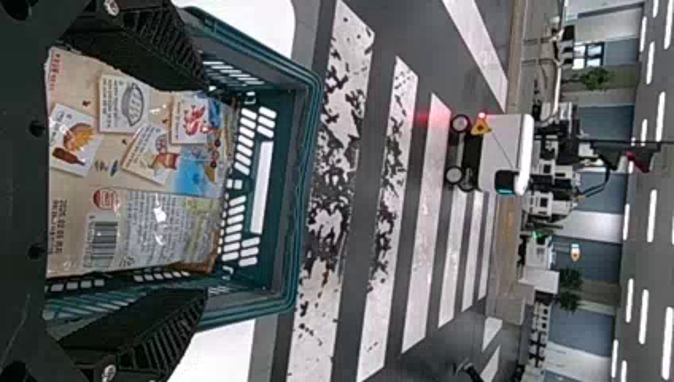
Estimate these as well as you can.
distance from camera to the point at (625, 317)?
It's roughly 9.39 m from the lens.
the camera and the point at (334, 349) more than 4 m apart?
No.
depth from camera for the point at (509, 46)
Approximately 5.68 m.
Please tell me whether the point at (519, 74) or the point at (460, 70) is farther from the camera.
The point at (519, 74) is farther.
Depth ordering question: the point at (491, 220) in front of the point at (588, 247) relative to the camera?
Yes.
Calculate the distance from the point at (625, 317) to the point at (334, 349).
It's about 11.12 m.
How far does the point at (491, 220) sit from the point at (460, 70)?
About 2.89 m.
